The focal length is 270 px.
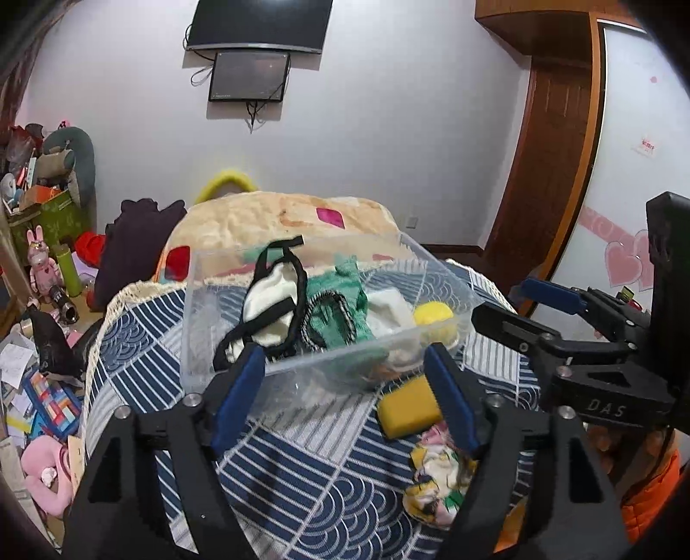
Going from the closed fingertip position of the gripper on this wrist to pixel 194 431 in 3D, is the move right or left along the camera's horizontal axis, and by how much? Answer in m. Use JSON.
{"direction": "left", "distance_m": 0.042}

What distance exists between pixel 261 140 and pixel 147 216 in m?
0.889

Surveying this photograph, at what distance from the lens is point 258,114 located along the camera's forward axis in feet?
3.840

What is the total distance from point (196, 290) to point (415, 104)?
173.6 cm

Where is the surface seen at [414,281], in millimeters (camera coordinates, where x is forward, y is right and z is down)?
(322, 85, 4)

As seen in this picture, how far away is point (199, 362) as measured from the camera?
0.528ft

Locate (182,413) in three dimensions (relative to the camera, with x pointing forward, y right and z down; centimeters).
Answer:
(6.1, -5.0, 4.1)

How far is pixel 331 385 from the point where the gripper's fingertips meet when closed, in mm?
74

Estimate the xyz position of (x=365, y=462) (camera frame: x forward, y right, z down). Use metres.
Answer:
(0.162, 0.014, 0.137)

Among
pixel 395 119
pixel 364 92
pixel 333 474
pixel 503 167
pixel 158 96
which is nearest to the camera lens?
pixel 333 474

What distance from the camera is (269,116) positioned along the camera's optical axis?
47.25 inches

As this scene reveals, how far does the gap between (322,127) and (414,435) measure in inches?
60.07

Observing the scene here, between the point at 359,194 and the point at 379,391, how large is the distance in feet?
5.181

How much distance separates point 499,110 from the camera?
5.126 feet

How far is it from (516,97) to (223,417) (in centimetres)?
264.8

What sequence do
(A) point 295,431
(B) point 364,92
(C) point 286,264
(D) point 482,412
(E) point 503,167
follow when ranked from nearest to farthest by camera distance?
(D) point 482,412 < (A) point 295,431 < (C) point 286,264 < (B) point 364,92 < (E) point 503,167

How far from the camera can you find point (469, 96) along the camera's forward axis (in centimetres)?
143.7

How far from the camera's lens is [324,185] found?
5.071 feet

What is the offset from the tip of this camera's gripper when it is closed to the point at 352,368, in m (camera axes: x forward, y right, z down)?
(0.053, 0.005, 0.030)

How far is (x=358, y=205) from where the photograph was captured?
888 mm

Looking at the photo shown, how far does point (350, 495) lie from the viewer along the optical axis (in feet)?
0.458

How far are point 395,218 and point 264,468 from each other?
1.843 metres

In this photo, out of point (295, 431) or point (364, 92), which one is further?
point (364, 92)

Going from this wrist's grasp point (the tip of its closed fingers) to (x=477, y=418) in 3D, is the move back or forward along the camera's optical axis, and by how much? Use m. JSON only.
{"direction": "back", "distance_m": 0.066}

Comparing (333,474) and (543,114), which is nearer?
(333,474)

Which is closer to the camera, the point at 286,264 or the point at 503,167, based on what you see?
the point at 286,264

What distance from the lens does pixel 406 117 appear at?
4.711ft
